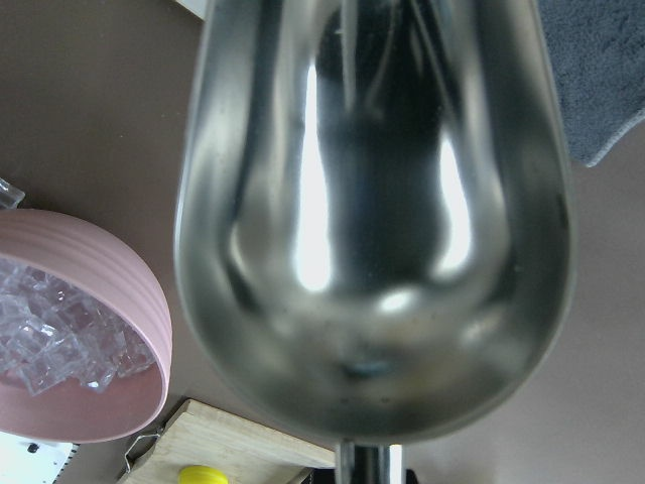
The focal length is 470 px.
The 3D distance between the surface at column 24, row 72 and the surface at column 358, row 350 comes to 28.3 centimeters.
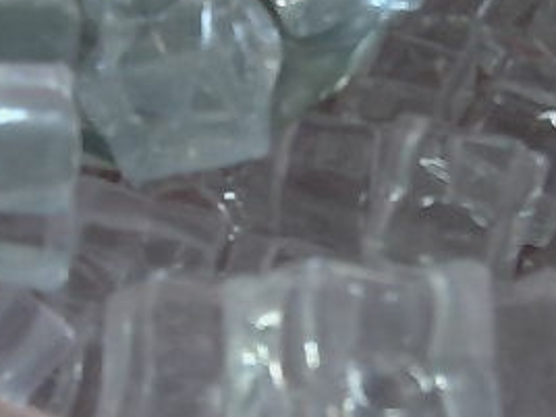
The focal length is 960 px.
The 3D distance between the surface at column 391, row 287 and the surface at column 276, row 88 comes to 5.3 centimeters.
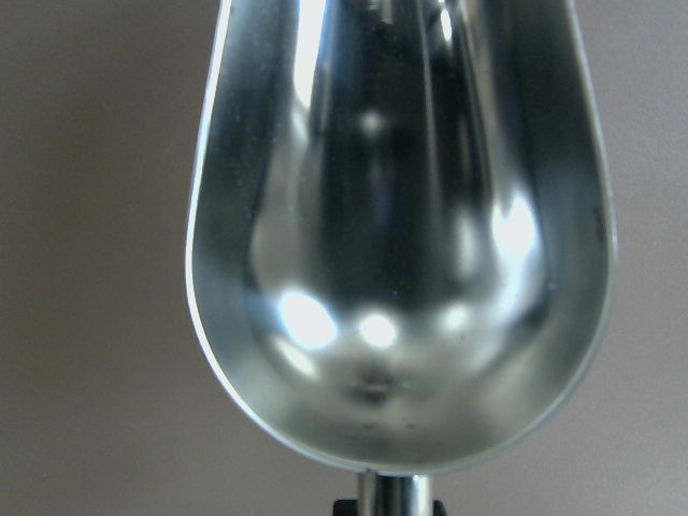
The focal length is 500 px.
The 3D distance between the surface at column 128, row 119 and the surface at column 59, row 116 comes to 2.4 centimeters.
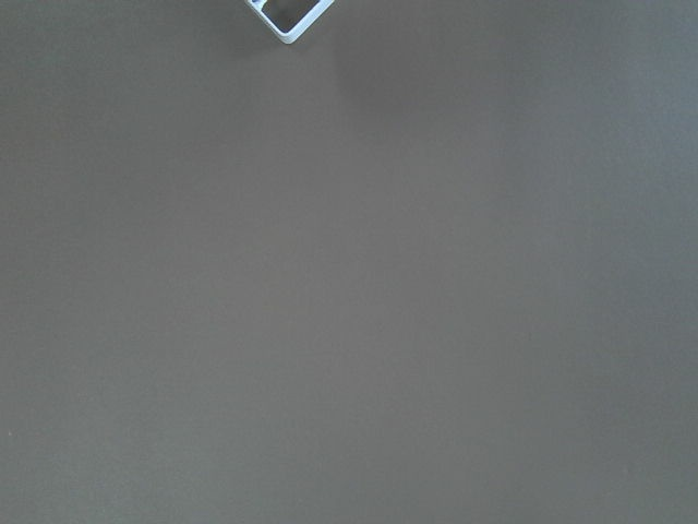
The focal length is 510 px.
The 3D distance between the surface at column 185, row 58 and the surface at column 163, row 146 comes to 5.8 centimeters.
